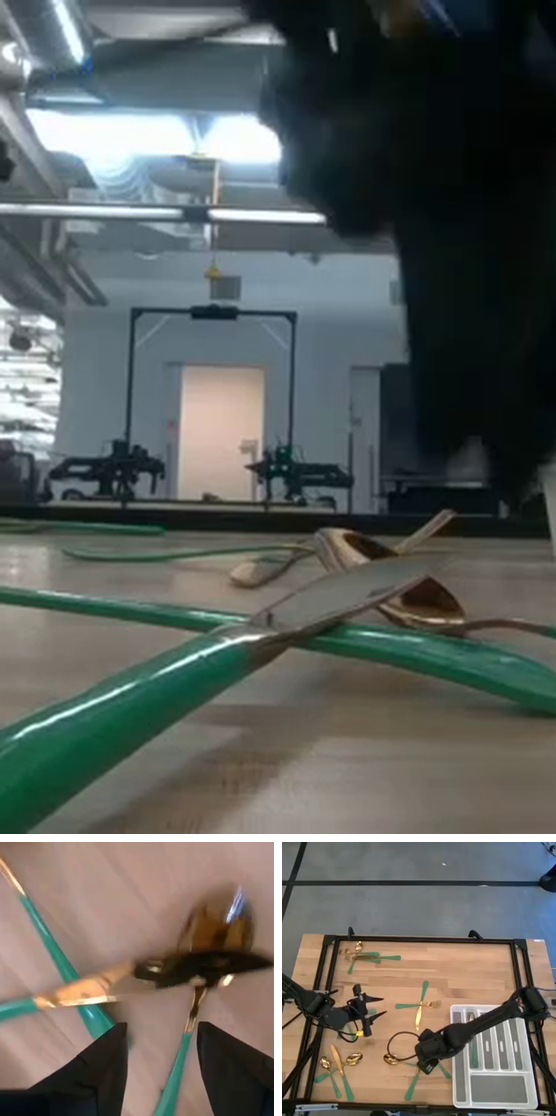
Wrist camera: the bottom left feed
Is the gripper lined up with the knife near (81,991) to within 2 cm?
no
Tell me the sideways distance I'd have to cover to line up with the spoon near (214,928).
right: 2.3 cm
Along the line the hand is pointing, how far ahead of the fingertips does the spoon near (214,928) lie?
about 2.8 cm
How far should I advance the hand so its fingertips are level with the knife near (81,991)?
about 4.4 cm
